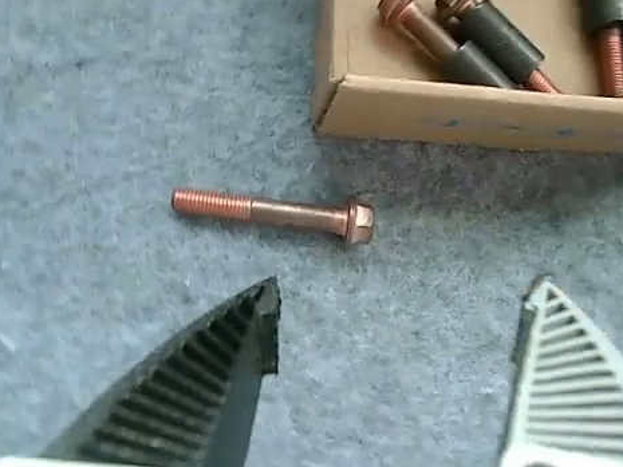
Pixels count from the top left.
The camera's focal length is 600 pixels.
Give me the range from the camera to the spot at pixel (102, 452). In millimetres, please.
84
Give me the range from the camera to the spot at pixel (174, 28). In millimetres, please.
237
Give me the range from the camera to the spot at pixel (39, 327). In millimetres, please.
219
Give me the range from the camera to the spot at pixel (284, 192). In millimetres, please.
234
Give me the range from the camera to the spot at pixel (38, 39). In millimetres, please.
230
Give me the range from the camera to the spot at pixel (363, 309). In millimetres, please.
233
